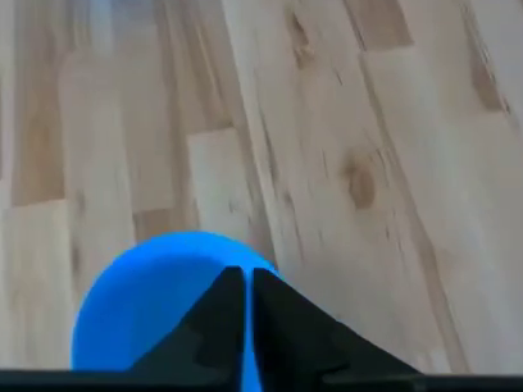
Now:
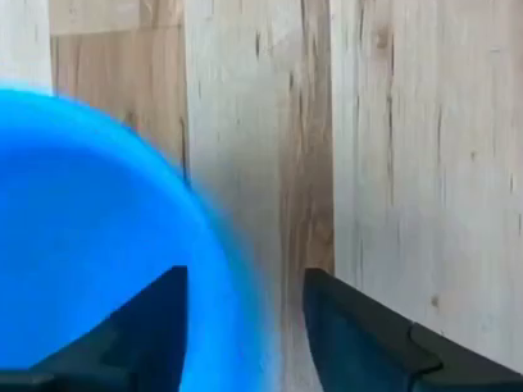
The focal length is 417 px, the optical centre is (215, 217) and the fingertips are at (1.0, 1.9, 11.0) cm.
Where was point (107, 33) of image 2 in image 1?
[159, 210]
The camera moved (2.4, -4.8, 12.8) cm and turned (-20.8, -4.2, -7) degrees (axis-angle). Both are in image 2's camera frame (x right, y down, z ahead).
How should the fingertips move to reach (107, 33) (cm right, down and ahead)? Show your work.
In image 1: (159, 210)
Lens distortion: small
Corrected for the turn = (159, 210) rotated by (20.8, 4.2, 7) degrees = (198, 46)
Shift in x = 198 - 107 = 91 px
Pixels from centre = 198 - 215 = -17 px
Depth = (focal length · move right - pixels from centre · move ahead) / shift = (417 · 2.4 - (-17) · 12.8) / 91 = (1000.8 - (-217.6)) / 91 = 1218.4 / 91 = 13.4 cm
Right of the camera = (x - centre x) · depth / focal length = (107 - 215) · 13.4 / 417 = -3.5 cm
Down from the camera = (y - centre y) · depth / focal length = (33 - 217) · 13.4 / 417 = -5.9 cm
Offset = (right, down, depth) - fingertips = (-3.5, -5.9, 13.4) - (1.0, 1.9, 11.0) = (-4.5, -7.8, 2.4) cm
Would the fingertips close on that exact spot? no
